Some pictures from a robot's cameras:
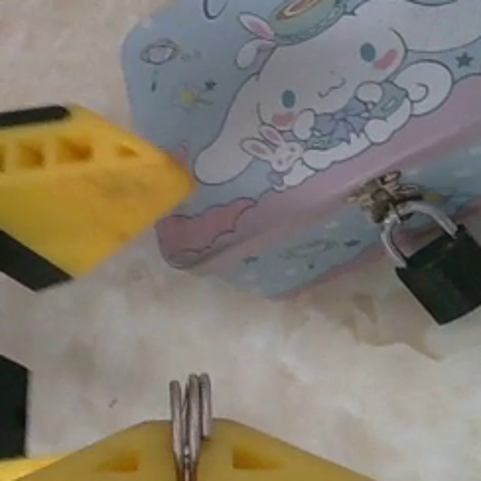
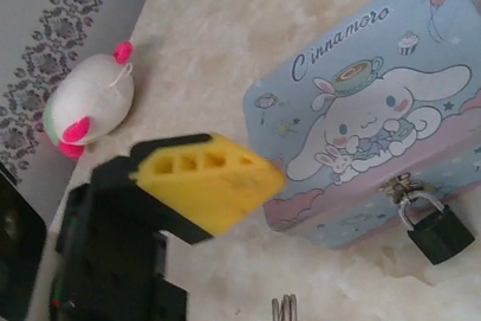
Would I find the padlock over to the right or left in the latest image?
Right.
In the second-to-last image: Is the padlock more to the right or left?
Right.
